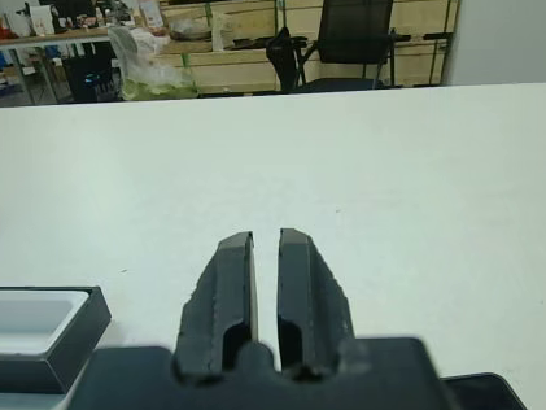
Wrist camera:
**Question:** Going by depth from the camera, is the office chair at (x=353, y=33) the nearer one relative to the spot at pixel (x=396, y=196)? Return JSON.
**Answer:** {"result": false}

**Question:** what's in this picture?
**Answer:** a dark two-fingered gripper over a mostly empty white table, with a dark box with a pale inside at the left and a chair and wooden crates in the background.

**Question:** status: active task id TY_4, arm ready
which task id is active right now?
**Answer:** the active task id is TY_4.

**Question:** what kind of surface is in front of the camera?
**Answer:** it's a plain white tabletop.

